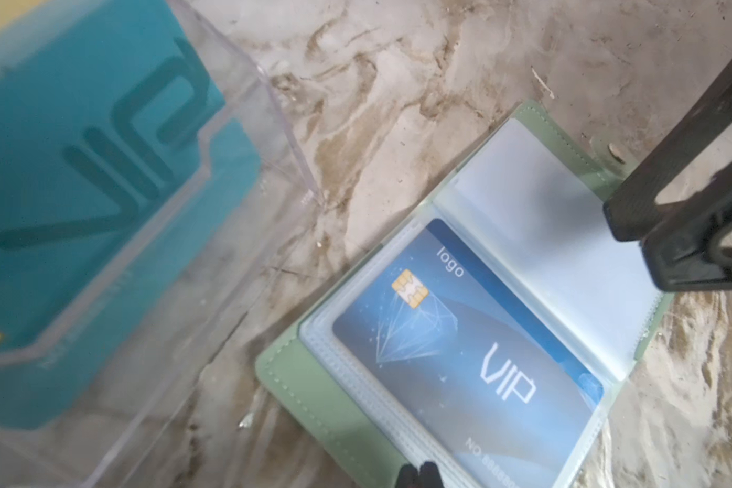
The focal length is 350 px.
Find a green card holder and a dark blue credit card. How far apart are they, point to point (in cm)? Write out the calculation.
Green card holder: pixel (293, 375), depth: about 10.7 cm
Dark blue credit card: pixel (440, 329), depth: about 11.9 cm
Difference across the image: about 4.7 cm
Depth difference = 11.9 - 10.7 = 1.2 cm
Straight-line distance = sqrt(difference across the image^2 + depth difference^2) = sqrt(4.7^2 + 1.2^2) = 4.9 cm
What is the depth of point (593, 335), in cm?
13.7
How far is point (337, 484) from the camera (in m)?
0.109
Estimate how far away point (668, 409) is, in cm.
14.7
